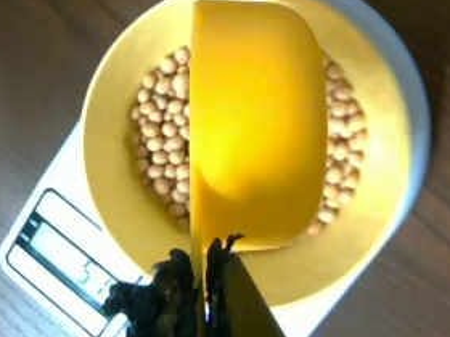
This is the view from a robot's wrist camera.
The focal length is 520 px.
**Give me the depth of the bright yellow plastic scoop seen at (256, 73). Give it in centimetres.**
11.7

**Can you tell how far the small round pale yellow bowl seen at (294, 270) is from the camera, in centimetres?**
20.1

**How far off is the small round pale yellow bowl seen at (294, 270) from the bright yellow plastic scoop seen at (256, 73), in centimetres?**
11.3

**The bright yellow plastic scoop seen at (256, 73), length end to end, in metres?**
0.058

